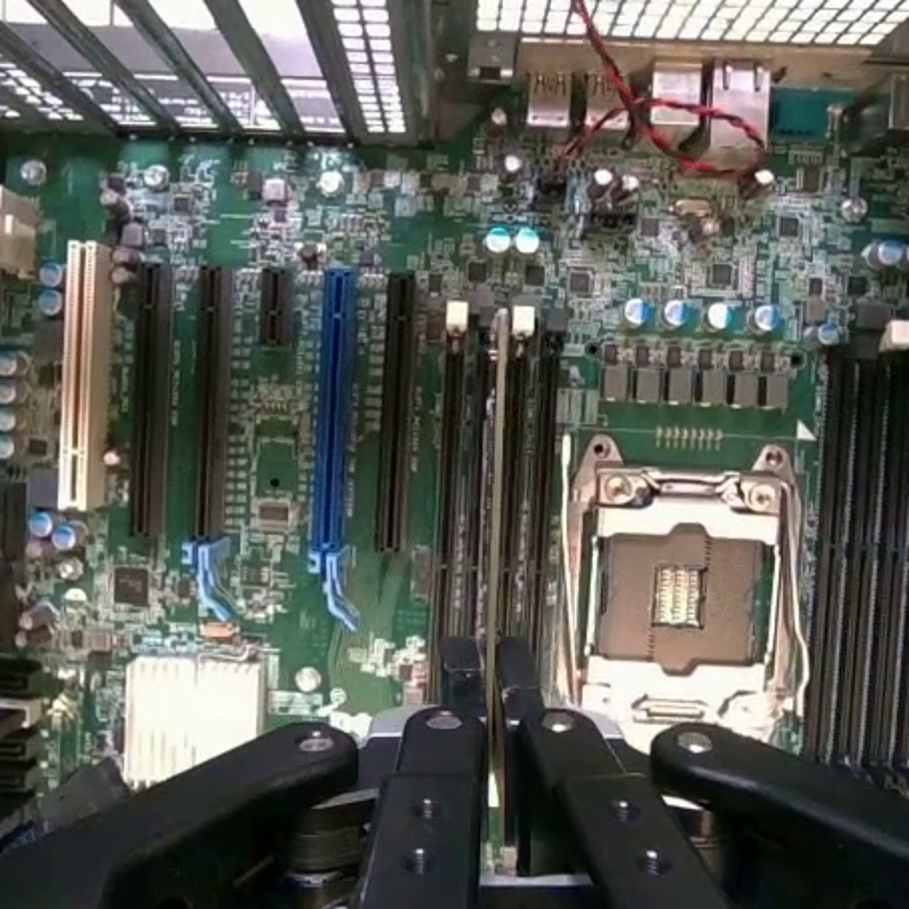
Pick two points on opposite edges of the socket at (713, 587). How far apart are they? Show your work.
Actual span ≈ 6.5 cm
Edge pixels: (592, 592), (790, 584)
Span in pixels = sqrt((790 - 592)^2 + (592 - 584)^2) = 198 px
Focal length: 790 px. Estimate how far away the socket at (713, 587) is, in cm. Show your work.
Distance = focal length * actual span / span in pixels = 790 * 6.5 / 198 = 25.9 cm
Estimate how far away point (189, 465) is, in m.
0.261
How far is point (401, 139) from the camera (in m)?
0.249
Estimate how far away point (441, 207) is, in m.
0.258
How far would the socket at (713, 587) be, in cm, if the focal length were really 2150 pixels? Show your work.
Distance = focal length * actual span / span in pixels = 2150 * 6.5 / 198 = 70.6 cm
